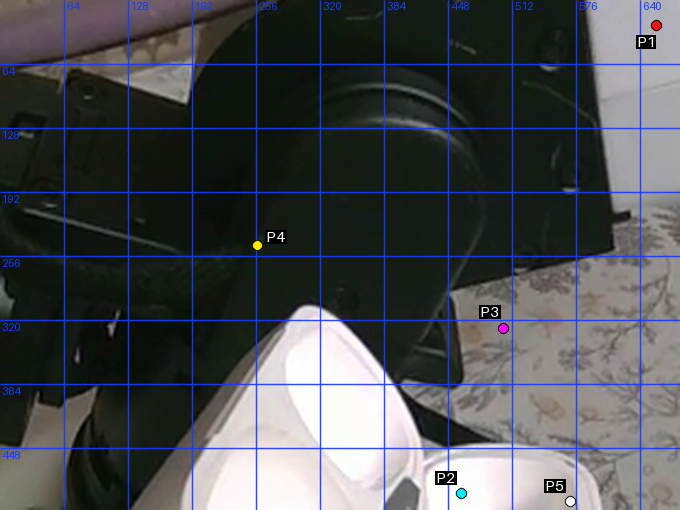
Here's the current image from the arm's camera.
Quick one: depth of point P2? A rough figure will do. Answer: 99mm
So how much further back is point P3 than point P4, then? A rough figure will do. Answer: 347mm
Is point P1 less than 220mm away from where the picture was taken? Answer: Yes
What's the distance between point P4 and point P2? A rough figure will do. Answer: 62mm
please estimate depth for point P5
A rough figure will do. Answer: 97mm
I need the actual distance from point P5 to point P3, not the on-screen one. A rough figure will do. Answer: 404mm
